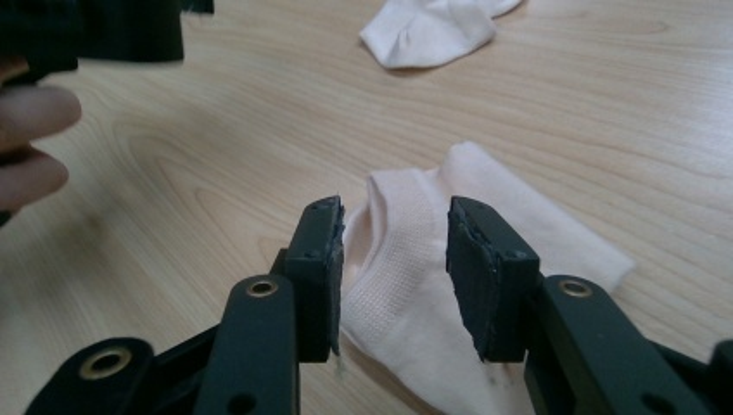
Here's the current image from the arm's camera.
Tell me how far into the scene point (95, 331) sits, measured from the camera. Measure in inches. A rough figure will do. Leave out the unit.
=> 7
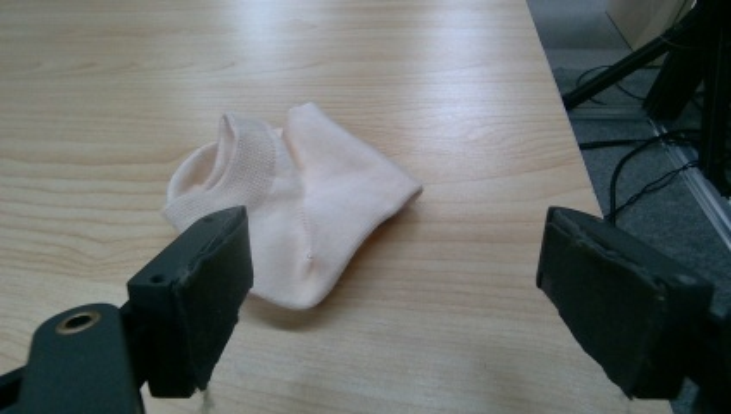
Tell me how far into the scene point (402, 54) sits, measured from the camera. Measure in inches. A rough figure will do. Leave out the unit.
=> 10
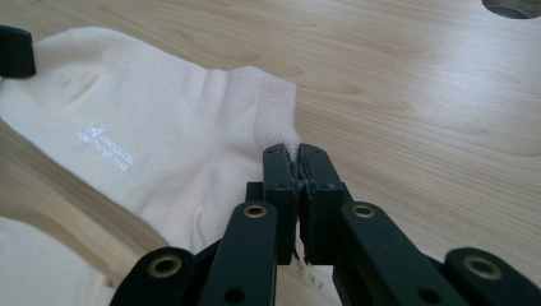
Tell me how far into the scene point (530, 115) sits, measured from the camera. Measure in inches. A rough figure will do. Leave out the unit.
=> 7
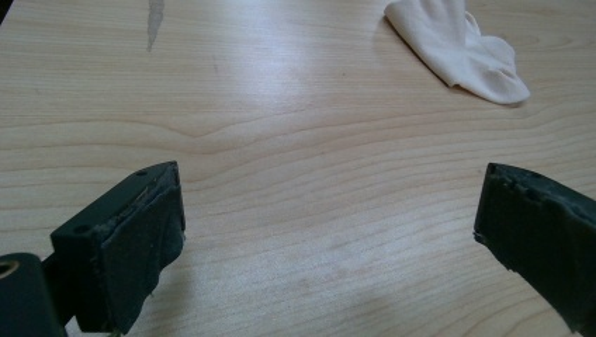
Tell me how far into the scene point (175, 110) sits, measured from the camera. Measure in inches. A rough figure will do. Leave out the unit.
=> 6
